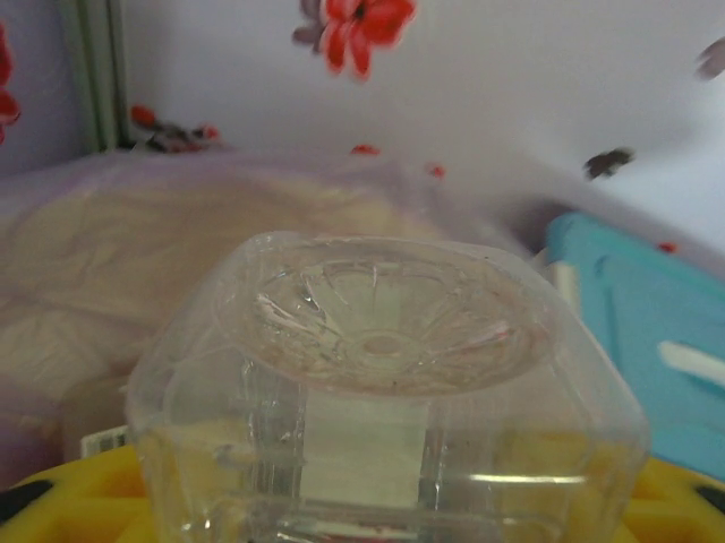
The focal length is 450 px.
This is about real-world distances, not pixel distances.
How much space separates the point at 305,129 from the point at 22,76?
0.235 m

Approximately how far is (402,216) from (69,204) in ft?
0.366

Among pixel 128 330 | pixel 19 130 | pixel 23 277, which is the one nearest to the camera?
pixel 23 277

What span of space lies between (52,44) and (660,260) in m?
0.592

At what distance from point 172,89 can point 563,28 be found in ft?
1.181

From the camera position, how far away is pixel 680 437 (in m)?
0.347

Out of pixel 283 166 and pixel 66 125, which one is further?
pixel 66 125

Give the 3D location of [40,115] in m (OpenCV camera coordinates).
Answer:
(-0.282, -0.136, 0.385)

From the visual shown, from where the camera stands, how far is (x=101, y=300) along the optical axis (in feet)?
0.588

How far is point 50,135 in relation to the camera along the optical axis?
41.0 cm

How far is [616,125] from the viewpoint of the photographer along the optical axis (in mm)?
384

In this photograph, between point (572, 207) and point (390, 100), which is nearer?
point (390, 100)

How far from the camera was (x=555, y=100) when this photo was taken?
376mm

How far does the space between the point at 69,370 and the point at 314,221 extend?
0.435 ft

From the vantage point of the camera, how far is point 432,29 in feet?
1.142

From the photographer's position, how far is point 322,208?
0.565 feet

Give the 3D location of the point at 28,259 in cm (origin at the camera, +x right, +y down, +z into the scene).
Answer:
(-10.3, -0.4, 13.6)

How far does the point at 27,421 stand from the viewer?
7.89 inches

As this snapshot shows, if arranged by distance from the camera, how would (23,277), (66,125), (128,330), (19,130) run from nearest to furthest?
(23,277), (128,330), (19,130), (66,125)

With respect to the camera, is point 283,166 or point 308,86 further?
point 308,86

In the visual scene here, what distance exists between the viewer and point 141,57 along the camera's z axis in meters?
0.419

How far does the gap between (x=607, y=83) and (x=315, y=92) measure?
250 mm

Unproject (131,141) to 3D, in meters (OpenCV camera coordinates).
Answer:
(-0.262, -0.147, 0.502)
